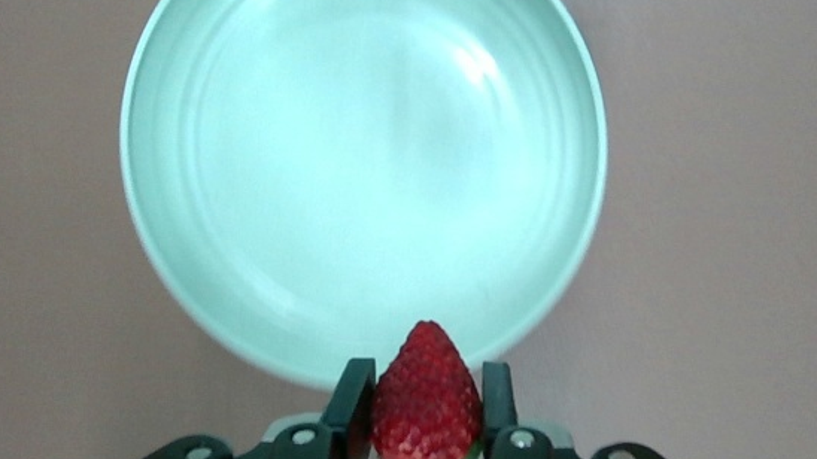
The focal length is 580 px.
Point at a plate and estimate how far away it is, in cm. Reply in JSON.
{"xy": [364, 114], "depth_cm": 25.0}
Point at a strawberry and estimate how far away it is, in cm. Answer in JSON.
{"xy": [427, 407], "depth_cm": 13.3}
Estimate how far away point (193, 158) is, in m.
0.253
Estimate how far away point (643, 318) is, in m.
0.259
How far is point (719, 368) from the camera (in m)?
0.259
